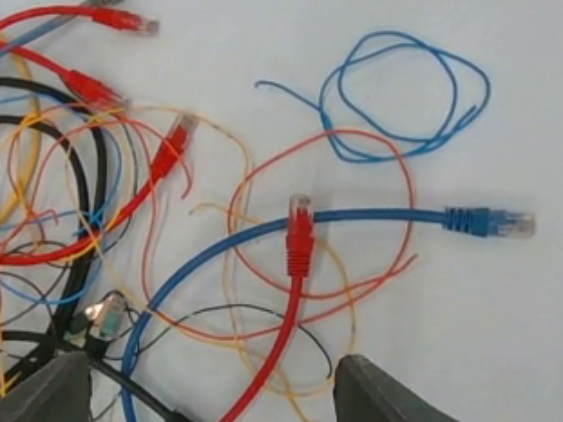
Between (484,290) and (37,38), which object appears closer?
(484,290)

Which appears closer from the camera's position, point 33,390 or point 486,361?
point 33,390

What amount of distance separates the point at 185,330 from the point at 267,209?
0.278 ft

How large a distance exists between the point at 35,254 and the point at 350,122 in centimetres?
21.5

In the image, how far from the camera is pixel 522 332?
358 mm

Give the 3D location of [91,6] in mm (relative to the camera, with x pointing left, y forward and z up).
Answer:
(129, 485, 138)

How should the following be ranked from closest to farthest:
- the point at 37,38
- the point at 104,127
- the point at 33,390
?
1. the point at 33,390
2. the point at 104,127
3. the point at 37,38

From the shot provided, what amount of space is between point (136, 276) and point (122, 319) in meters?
0.028

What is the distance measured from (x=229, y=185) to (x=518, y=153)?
16.1 centimetres

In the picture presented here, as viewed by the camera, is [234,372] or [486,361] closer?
[486,361]

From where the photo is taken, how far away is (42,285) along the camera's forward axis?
0.439m

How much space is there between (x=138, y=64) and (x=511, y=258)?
263 millimetres

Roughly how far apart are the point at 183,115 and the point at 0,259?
0.492 ft

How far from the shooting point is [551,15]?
1.324 feet

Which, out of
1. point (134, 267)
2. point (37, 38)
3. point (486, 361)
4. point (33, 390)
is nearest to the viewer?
point (33, 390)

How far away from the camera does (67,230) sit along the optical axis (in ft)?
1.462

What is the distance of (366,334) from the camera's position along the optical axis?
378 millimetres

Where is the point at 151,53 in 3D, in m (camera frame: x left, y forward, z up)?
(0.086, 0.472, 0.103)

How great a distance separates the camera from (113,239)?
1.424 feet

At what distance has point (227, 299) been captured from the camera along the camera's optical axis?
0.403m

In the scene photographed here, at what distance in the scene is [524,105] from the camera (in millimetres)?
392

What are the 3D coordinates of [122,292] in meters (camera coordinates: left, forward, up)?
(0.097, 0.422, -0.049)

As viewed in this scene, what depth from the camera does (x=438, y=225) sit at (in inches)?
15.17
